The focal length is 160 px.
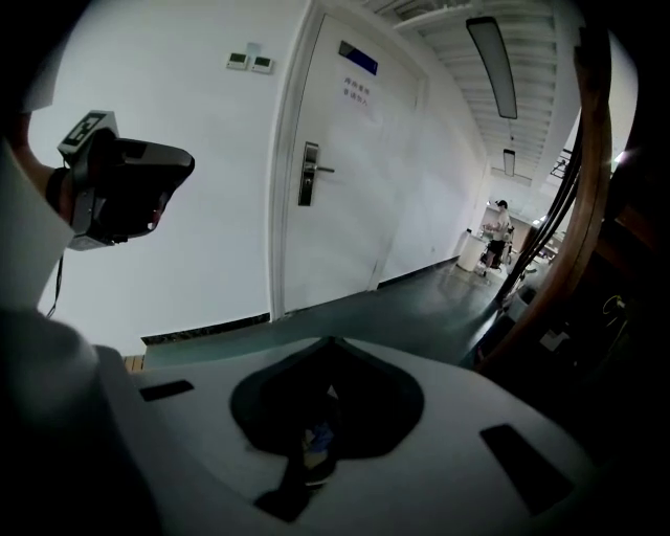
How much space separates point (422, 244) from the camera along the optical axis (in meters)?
1.81

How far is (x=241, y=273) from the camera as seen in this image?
805 mm

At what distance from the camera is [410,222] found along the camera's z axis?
57.01 inches

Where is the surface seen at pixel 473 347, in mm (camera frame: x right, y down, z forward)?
(1303, 781, 1112)

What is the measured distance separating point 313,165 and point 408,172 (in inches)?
33.10

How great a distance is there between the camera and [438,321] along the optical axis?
136.5 centimetres

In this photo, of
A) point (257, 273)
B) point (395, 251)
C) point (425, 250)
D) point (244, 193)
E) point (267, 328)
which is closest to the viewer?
point (244, 193)

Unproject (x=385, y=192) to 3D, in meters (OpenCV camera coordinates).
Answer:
(0.368, -0.546, 1.089)

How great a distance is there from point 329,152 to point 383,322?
1.30 metres

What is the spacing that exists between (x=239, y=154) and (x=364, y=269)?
47.47 inches

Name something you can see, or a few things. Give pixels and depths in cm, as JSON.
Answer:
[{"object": "door", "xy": [335, 179], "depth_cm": 84.2}]

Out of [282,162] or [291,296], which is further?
[291,296]

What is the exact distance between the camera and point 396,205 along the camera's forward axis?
1217 millimetres

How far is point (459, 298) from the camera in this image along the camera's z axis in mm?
1781

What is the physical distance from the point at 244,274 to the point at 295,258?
0.32 meters

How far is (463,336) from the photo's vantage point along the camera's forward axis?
1.23 meters

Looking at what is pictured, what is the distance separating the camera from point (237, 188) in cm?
60.0

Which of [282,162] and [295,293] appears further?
[295,293]
